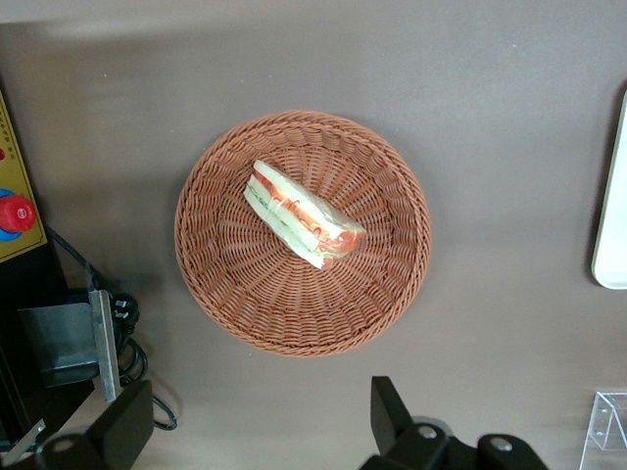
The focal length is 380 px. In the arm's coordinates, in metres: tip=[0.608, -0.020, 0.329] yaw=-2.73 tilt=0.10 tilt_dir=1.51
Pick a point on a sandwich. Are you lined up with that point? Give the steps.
Sandwich: at (302, 215)
Spot straight below the gripper: (311, 240)
Error right in the picture ~ -0.010 m
Error up in the picture ~ 0.021 m
Picture right, in the arm's axes = (cos(yaw), sin(yaw)) = (cos(-2.73), sin(-2.73)) = (-0.916, -0.400)
Picture up, in the arm's axes = (-sin(yaw), cos(yaw)) = (0.400, -0.916)
Move = error right * picture right + error up * picture up = -0.010 * (-0.916, -0.400) + 0.021 * (0.400, -0.916) = (0.018, -0.015) m
Target = tip + move = (0.608, -0.020) + (0.018, -0.015) = (0.626, -0.035) m
Length of the move = sqrt(0.018**2 + (-0.015)**2) = 0.023 m
Lined up (within 0.02 m)? 0.023 >= 0.02, so no
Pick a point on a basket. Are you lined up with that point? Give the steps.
Basket: at (216, 284)
Spot straight below the gripper: (311, 240)
Error right in the picture ~ -0.125 m
Error up in the picture ~ -0.079 m
Picture right, in the arm's axes = (cos(yaw), sin(yaw)) = (cos(-2.73), sin(-2.73)) = (-0.916, -0.400)
Picture up, in the arm's axes = (-sin(yaw), cos(yaw)) = (0.400, -0.916)
Move = error right * picture right + error up * picture up = -0.125 * (-0.916, -0.400) + (-0.079) * (0.400, -0.916) = (0.083, 0.122) m
Target = tip + move = (0.608, -0.020) + (0.083, 0.122) = (0.691, 0.102) m
Length of the move = sqrt(0.083**2 + 0.122**2) = 0.148 m
Lined up (within 0.02 m)? 0.148 >= 0.02, so no
